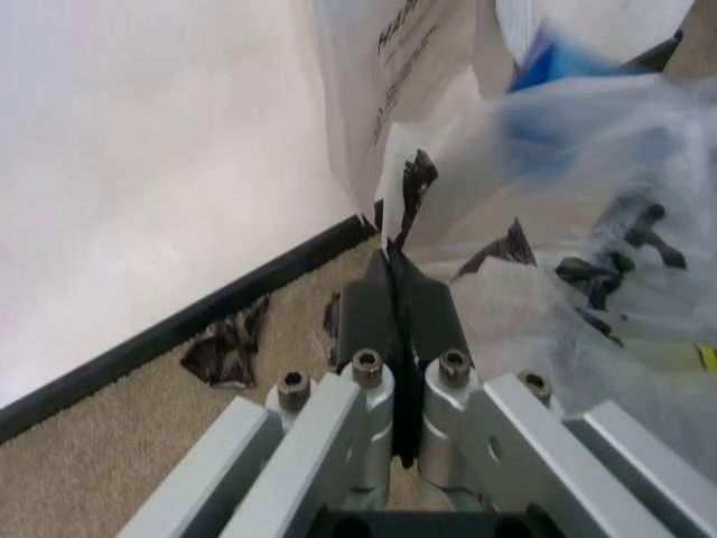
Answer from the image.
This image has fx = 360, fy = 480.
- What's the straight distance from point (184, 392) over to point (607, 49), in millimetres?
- Approximately 701 millimetres.
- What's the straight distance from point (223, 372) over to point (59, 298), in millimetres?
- Approximately 192 millimetres.
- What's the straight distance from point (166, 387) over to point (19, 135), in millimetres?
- Approximately 297 millimetres.
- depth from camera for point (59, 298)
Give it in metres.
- I'd estimate 0.364 metres.
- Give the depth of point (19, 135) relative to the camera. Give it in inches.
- Maybe 10.1 inches.
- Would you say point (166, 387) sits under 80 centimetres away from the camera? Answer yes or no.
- yes
